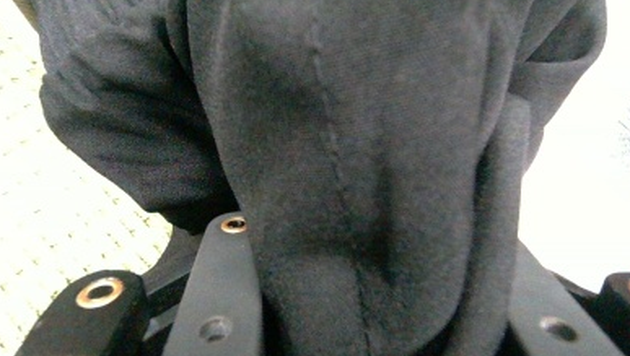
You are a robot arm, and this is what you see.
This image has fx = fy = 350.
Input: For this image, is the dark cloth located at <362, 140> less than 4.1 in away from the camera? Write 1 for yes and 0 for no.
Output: 1
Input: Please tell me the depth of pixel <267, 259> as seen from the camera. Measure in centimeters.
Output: It's roughly 6.5 cm from the lens.
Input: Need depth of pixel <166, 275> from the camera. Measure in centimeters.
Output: It's 7.7 cm away.
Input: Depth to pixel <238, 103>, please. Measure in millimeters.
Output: Looks like 61 mm.
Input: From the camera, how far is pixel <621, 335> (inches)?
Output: Roughly 2.5 in from the viewpoint.
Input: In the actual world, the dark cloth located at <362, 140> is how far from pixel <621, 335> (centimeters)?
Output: Close to 6.0 cm.
